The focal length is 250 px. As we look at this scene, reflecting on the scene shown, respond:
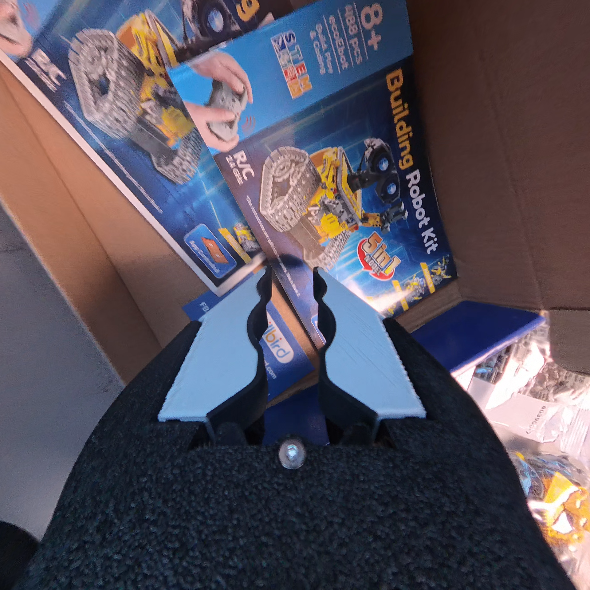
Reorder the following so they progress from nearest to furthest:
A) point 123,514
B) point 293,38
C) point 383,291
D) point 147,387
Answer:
point 123,514 → point 147,387 → point 293,38 → point 383,291

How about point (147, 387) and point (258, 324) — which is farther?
point (258, 324)

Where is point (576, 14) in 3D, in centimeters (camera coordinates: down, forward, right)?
(-11.2, 9.9, 11.2)

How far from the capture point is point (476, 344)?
0.152 metres

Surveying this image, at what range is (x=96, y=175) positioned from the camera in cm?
14.2

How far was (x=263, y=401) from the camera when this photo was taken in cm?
7.4

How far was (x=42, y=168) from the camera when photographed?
12.5cm

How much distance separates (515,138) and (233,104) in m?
0.152

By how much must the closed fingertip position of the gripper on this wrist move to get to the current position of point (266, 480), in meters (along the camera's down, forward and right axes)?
(0.050, -0.105, -0.005)

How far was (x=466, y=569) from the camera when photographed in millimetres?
38

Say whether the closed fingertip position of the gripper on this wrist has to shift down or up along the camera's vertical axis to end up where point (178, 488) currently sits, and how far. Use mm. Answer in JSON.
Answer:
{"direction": "down", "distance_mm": 51}

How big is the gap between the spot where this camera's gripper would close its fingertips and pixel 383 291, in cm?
7.4

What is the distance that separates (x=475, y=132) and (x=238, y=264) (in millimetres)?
164

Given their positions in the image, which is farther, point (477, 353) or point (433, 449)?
point (477, 353)

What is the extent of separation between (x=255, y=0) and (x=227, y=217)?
11.5cm

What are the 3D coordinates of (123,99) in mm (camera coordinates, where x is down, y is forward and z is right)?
(-108, 137, -95)

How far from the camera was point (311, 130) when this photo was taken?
0.147 meters

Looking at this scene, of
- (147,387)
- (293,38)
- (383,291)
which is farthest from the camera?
(383,291)

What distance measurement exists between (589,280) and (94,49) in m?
0.283

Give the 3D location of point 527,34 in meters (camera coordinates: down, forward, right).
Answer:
(-0.119, 0.113, 0.106)

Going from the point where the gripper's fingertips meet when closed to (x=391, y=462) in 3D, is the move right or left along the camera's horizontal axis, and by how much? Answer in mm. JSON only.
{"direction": "right", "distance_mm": 20}

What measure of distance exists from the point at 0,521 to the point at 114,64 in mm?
274

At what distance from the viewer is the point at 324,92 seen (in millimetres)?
142

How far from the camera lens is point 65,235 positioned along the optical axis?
0.120 m

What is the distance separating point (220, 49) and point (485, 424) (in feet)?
0.621

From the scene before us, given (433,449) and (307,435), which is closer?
(433,449)

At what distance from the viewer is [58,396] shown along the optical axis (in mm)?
151
